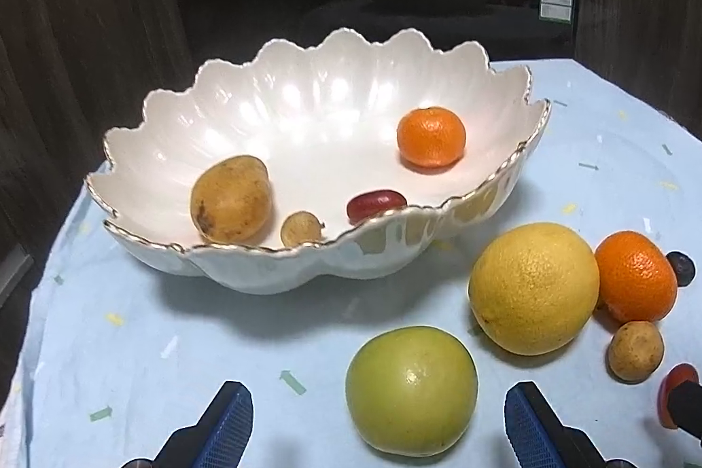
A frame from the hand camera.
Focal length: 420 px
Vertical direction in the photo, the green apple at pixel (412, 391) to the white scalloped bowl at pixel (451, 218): up.
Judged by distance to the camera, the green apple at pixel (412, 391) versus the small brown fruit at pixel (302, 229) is closer.
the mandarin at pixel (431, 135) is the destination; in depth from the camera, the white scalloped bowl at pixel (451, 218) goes farther
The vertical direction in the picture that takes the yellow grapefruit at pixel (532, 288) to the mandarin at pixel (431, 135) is up.
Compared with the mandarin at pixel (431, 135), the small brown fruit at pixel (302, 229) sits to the left in the photo.
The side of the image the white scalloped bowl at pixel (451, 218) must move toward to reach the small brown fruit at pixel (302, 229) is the left.
